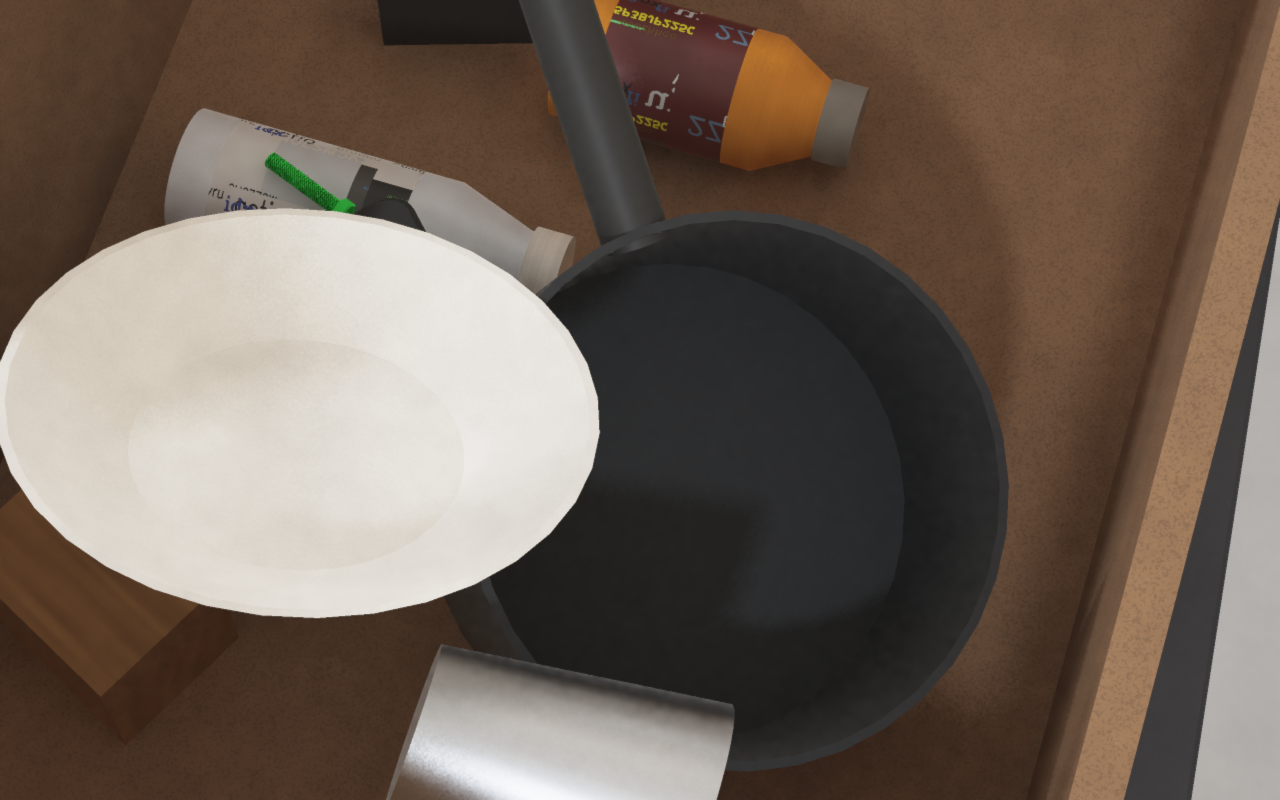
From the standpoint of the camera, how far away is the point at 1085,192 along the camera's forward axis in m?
1.149

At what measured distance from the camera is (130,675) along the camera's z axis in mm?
1023

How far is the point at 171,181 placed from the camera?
1.102 m

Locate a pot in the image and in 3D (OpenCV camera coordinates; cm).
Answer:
(750, 457), at (3.7, 1.9, 105.5)

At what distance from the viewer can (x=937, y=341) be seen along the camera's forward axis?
989mm

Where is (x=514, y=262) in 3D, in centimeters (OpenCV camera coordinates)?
(-4.3, -4.8, 109.8)

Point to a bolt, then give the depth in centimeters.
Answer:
[308,185], 109.0 centimeters

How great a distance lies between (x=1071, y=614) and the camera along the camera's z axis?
1.088 m

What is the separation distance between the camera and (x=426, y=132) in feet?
3.791

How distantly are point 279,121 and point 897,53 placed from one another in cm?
22.8

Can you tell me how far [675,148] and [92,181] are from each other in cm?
20.7

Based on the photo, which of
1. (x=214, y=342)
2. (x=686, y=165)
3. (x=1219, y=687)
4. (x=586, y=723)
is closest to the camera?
(x=586, y=723)

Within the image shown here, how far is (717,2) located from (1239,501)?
0.804 meters

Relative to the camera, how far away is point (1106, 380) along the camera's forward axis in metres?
1.121

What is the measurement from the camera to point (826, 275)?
1014 mm

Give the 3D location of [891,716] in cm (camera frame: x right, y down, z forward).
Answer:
(7.6, 9.6, 96.4)

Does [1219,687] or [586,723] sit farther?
[1219,687]

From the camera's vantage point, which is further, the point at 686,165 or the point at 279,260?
the point at 686,165

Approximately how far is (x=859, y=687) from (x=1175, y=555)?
0.178 metres
